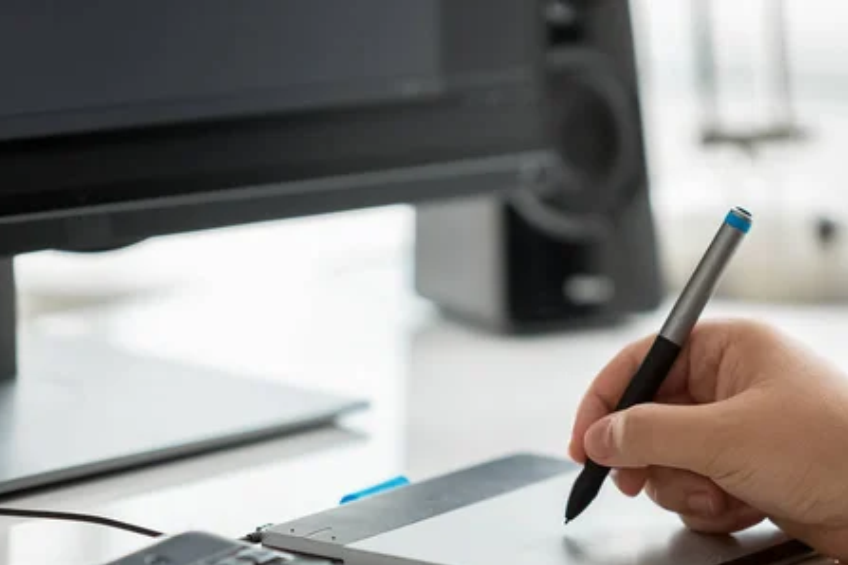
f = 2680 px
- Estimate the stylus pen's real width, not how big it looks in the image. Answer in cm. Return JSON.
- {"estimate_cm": 1.2}
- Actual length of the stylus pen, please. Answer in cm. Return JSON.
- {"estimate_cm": 15.9}
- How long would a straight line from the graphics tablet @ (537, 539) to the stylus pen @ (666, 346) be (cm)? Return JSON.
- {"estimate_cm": 11.5}
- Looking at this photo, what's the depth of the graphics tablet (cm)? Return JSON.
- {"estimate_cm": 114.8}
